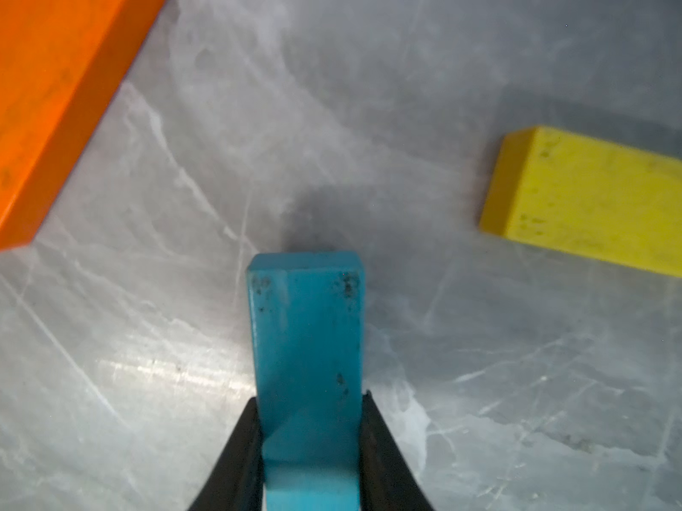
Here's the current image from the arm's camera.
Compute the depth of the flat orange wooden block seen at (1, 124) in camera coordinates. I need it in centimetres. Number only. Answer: 6.6
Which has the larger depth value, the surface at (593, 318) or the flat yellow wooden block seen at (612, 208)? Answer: surface at (593, 318)
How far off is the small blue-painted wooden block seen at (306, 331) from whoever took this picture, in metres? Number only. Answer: 0.074
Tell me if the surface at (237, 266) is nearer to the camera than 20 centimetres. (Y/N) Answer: Y
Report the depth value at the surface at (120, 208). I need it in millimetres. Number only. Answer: 85
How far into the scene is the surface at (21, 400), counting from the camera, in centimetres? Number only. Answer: 9.4
